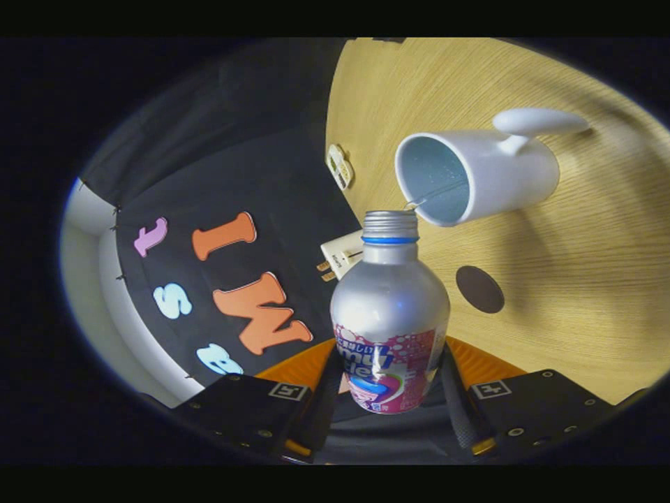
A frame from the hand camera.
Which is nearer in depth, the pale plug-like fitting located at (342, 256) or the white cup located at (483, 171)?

The white cup

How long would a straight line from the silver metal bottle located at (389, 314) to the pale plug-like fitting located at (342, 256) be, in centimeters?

41.3 cm

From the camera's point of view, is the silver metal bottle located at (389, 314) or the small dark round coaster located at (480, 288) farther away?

The small dark round coaster

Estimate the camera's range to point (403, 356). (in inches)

3.5 in

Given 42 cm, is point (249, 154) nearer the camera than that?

No

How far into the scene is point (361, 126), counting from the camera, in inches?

14.7 in

